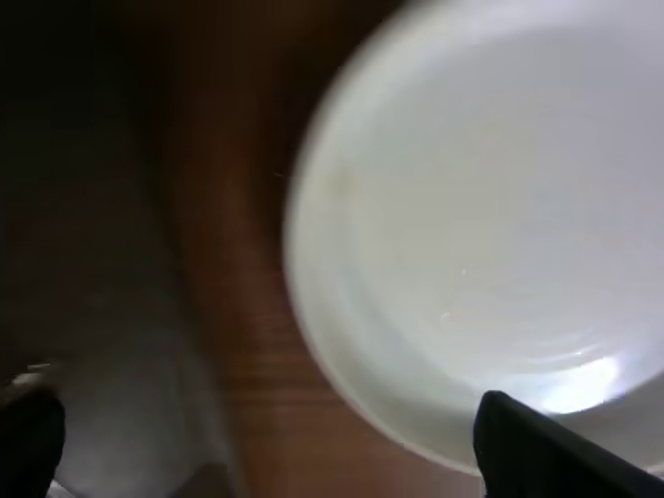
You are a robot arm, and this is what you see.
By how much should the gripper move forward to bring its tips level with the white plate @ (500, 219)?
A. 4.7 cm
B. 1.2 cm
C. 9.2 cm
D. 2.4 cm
C
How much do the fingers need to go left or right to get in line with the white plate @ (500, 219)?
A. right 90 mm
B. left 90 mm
A
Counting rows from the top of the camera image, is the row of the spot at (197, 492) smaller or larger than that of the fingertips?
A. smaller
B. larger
B
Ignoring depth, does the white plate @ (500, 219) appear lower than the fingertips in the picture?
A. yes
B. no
B
